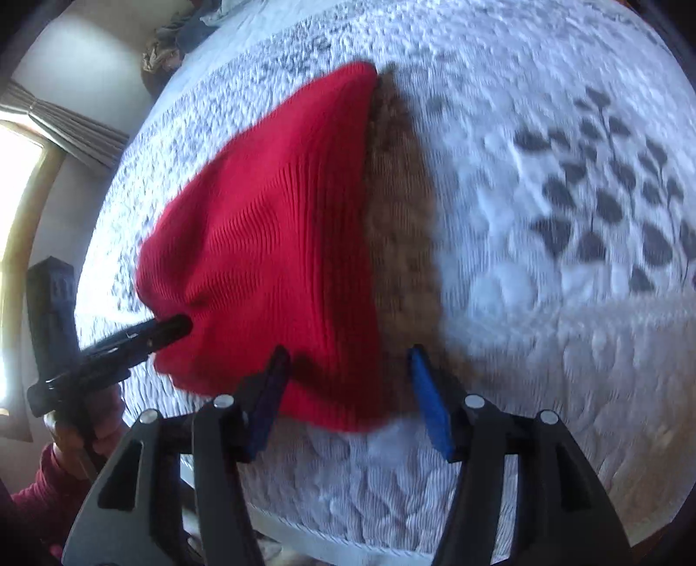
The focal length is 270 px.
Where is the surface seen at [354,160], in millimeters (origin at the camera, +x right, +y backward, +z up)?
(3, -139, 71)

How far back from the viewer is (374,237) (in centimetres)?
15.8

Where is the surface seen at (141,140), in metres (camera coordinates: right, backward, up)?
(-0.702, -0.596, 0.492)

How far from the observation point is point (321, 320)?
122 millimetres

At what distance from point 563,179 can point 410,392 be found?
0.493 feet

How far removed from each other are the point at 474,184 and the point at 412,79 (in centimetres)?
13.2

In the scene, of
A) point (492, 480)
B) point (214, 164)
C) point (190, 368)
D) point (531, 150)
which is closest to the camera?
point (492, 480)

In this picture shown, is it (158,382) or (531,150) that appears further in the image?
(158,382)

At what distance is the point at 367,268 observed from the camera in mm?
131

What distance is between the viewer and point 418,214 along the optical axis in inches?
5.75

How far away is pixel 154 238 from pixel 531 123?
12.37 inches

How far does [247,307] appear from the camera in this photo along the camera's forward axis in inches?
6.47

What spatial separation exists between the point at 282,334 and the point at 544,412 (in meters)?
0.13

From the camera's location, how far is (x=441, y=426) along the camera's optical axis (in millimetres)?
74

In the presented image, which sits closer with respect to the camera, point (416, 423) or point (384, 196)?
point (416, 423)

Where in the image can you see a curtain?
(78, 132)

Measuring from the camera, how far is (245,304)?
165 millimetres

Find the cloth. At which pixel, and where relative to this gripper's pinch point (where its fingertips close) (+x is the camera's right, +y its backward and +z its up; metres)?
(401, 226), offset (0.029, -0.021, 0.071)

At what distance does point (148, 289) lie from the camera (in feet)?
0.63
